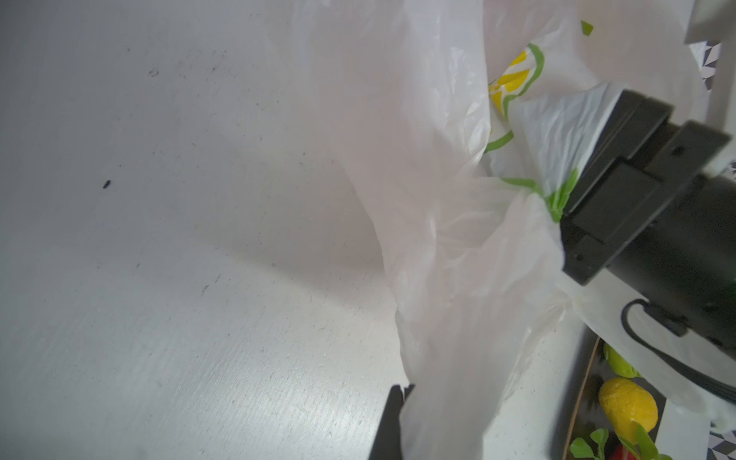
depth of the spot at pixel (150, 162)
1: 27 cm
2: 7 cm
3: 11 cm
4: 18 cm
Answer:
4
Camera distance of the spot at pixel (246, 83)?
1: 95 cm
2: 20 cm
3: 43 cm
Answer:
2
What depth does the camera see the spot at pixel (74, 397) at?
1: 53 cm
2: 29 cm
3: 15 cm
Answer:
3
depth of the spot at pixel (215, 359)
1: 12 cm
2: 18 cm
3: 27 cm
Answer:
2
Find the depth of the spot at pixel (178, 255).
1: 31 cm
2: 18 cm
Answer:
2
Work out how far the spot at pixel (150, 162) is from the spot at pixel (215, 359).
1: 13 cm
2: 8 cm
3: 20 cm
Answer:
1
